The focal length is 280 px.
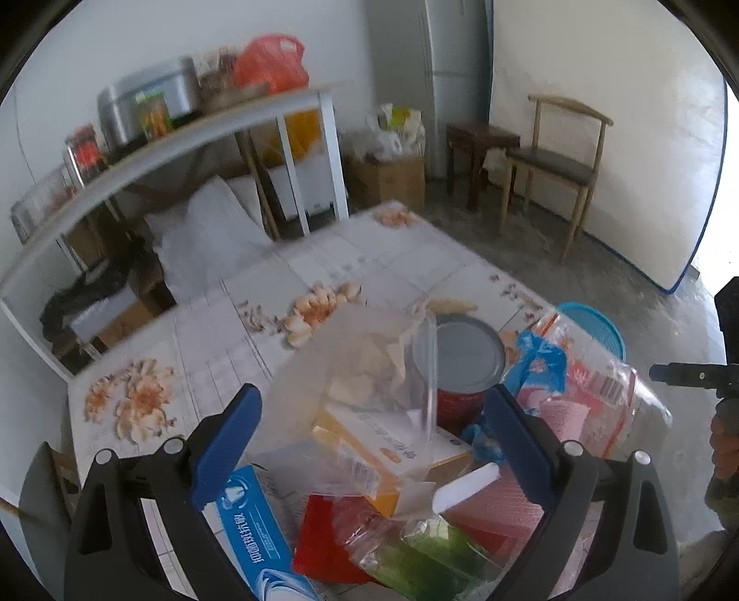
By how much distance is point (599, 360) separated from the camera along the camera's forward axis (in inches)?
9.42

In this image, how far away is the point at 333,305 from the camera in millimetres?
346

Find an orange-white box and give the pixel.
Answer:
(384, 458)

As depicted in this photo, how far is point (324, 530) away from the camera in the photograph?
0.16m

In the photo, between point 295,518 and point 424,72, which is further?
point 424,72

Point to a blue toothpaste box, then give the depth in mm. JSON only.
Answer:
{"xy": [257, 532], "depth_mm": 147}

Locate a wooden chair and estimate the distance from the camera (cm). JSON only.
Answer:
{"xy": [554, 167], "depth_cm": 87.0}

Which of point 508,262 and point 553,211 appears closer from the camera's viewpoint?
point 508,262

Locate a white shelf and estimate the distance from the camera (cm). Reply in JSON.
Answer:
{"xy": [153, 148], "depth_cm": 36.3}

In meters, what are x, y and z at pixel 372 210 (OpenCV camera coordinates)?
(0.005, -0.188, 0.506)

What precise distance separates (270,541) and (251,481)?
51mm

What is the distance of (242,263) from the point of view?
1.09 m

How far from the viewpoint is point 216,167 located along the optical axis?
51.10 inches

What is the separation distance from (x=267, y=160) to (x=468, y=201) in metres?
1.20

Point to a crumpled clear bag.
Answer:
[351, 361]

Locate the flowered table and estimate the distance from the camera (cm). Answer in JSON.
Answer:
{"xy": [370, 264], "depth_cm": 39.4}

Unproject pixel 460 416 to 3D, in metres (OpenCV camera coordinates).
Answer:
(0.057, 0.066, 0.165)

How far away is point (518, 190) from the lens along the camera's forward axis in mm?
1456

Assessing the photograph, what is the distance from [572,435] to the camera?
13.7cm

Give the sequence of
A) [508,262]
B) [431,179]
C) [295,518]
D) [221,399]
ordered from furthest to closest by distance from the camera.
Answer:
[431,179] > [508,262] > [221,399] > [295,518]

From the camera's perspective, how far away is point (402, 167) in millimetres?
1295

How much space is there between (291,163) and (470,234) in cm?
88.1

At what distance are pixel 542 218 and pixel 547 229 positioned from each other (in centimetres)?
12.5
